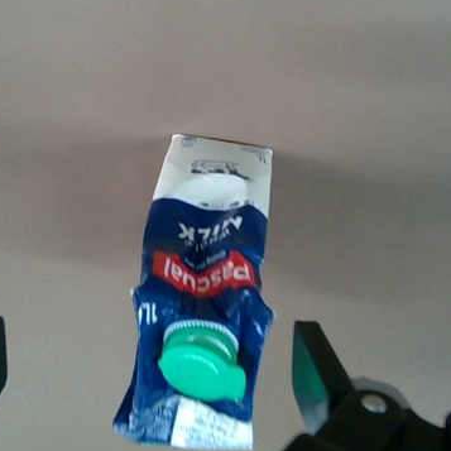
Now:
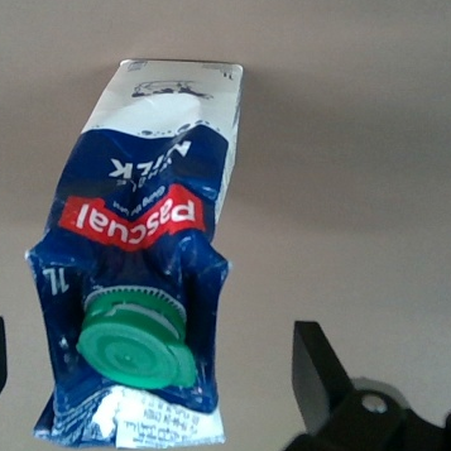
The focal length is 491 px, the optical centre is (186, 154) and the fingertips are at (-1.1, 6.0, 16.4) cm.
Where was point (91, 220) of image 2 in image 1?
[172, 271]
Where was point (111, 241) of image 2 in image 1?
[186, 288]
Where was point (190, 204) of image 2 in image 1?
[245, 266]
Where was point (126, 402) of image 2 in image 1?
[182, 410]
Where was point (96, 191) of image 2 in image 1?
[172, 248]
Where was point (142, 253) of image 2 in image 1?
[208, 299]
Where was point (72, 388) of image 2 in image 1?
[148, 395]
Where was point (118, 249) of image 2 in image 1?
[190, 294]
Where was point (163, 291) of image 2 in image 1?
[226, 329]
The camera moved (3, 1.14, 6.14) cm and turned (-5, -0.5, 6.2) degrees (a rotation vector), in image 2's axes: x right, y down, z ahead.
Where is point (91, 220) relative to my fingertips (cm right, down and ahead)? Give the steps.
In image 1: (172, 271)
Lens distortion: small
Without the rotation = (172, 271) rotated by (5, 0.5, -6.2) degrees = (187, 227)
Parallax in x = 187 − 91 = 96 px
Pixels from centre = 187 − 186 = 1 px
Depth = (focal length × move right − pixels from centre × move ahead) ÷ parallax = (491 × 3 − 1 × 6.14) ÷ 96 = (1473 − 6.14) ÷ 96 = 1466.86 ÷ 96 = 15.3 cm
Right of the camera = (x − centre x) × depth ÷ focal length = (91 − 186) × 15.3 ÷ 491 = -3.0 cm
Down from the camera = (y − centre y) × depth ÷ focal length = (220 − 154) × 15.3 ÷ 491 = 2.1 cm
From the fingertips = (right, down, depth) − fingertips = (-3.0, 2.1, 15.3) − (-1.1, 6.0, 16.4) = (-1.9, -3.9, -1.1) cm
Is that point where the fingertips would close? no
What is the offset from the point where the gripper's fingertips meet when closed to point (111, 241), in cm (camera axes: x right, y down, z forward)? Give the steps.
In image 1: (186, 288)
Lens distortion: small
Without the rotation = (186, 288) rotated by (5, 0.5, -6.2) degrees = (202, 242)
Parallax in x = 202 − 111 = 91 px
Pixels from centre = 202 − 186 = 16 px
Depth = (focal length × move right − pixels from centre × move ahead) ÷ parallax = (491 × 3 − 16 × 6.14) ÷ 91 = (1473 − 98.24) ÷ 91 = 1374.76 ÷ 91 = 15.1 cm
Right of the camera = (x − centre x) × depth ÷ focal length = (111 − 186) × 15.1 ÷ 491 = -2.3 cm
Down from the camera = (y − centre y) × depth ÷ focal length = (241 − 154) × 15.1 ÷ 491 = 2.7 cm
From the fingertips = (right, down, depth) − fingertips = (-2.3, 2.7, 15.1) − (-1.1, 6.0, 16.4) = (-1.2, -3.3, -1.3) cm
Is that point where the fingertips would close? no
